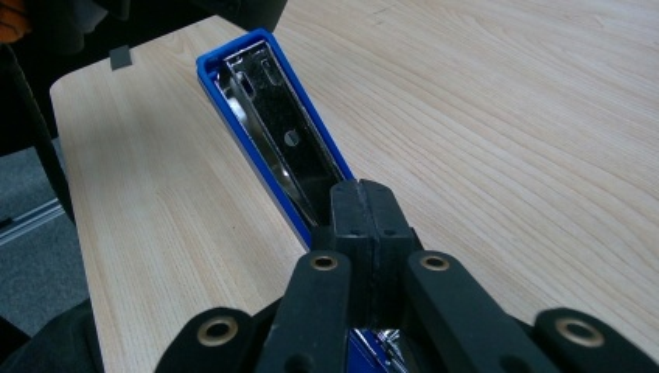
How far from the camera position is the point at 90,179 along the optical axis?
23.8 centimetres

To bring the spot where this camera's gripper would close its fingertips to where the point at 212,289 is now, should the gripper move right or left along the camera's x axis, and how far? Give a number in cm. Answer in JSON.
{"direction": "left", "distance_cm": 6.8}

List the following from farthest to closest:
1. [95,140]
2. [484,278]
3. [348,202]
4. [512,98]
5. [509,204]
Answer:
[95,140] → [512,98] → [509,204] → [484,278] → [348,202]

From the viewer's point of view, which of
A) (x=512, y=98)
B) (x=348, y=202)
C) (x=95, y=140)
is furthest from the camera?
(x=95, y=140)

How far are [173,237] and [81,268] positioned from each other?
3.342 feet

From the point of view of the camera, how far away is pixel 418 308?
64 millimetres

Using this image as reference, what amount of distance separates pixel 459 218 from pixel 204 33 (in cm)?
33.5

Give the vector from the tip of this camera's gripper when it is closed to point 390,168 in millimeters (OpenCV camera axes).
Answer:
(29, -17, 94)

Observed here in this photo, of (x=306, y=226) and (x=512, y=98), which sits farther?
(x=512, y=98)

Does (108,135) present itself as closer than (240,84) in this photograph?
No

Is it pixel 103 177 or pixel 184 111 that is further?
pixel 184 111

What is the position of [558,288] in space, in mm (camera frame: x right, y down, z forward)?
(101, 45, 148)

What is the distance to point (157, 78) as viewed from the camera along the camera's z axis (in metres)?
0.318

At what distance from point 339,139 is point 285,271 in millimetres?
99

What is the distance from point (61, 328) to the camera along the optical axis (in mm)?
251

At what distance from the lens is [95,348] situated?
22.3cm

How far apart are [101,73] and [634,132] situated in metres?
0.442

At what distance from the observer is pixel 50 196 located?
117.6 centimetres

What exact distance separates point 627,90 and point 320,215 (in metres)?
0.246

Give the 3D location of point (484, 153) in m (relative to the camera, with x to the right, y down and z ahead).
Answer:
(0.094, -0.020, 0.205)

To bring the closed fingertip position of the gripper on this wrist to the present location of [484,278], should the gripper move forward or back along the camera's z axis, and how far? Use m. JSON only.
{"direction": "forward", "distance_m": 0.043}

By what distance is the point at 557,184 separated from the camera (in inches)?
7.20

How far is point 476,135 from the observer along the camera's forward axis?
21.5 centimetres

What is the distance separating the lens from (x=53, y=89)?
1.090ft

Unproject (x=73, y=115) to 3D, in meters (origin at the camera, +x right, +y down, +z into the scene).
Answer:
(-0.225, -0.062, 0.296)

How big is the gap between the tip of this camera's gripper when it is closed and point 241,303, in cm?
8.8

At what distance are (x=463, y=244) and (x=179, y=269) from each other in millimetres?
149
